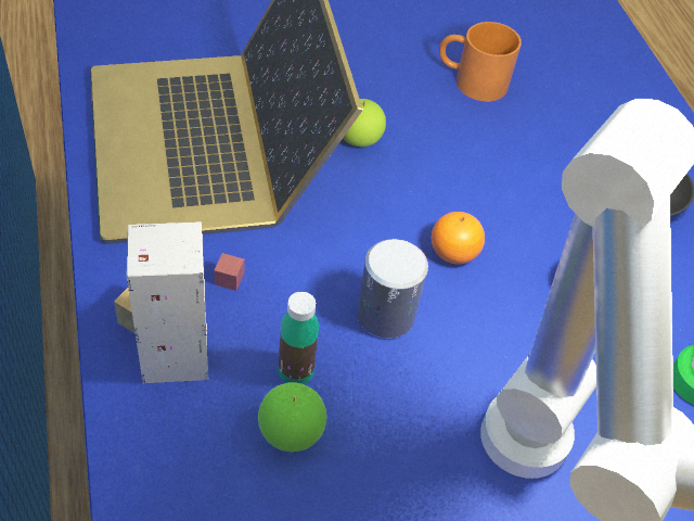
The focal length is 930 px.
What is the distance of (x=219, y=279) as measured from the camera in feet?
3.837

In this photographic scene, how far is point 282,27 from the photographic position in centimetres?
133.3

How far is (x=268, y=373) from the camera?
1.106 meters

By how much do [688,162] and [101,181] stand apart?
79.2 cm

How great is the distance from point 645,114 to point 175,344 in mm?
553

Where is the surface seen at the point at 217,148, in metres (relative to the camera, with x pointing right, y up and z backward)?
(-0.184, 0.159, -1.316)

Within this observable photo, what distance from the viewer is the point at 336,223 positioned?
4.150 feet

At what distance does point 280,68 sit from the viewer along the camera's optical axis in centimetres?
131.4

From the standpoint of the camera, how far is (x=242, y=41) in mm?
1489

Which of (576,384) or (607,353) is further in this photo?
(576,384)

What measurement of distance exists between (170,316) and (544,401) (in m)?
0.396

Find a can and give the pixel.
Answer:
[392,288]

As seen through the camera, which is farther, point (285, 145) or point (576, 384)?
point (285, 145)

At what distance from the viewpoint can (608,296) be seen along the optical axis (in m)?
0.745

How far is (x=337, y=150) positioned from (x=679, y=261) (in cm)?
49.4

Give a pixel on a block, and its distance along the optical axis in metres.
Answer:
[229, 271], 1.159 metres

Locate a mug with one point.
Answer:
[483,67]

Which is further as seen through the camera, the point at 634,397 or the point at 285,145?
the point at 285,145

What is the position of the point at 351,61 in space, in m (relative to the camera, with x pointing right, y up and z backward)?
(0.008, 0.316, -1.481)

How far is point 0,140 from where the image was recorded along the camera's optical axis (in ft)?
5.950

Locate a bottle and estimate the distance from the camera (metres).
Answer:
(298, 340), 1.025 metres
